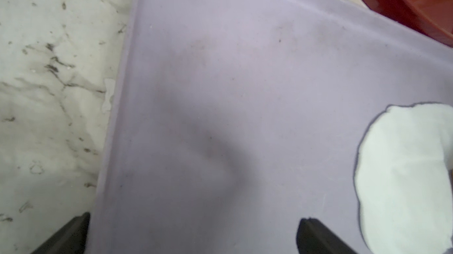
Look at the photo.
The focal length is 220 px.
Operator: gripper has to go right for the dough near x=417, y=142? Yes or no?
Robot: Yes.
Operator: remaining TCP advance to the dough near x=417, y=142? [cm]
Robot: 7.6
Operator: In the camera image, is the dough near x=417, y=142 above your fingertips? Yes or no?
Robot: Yes.
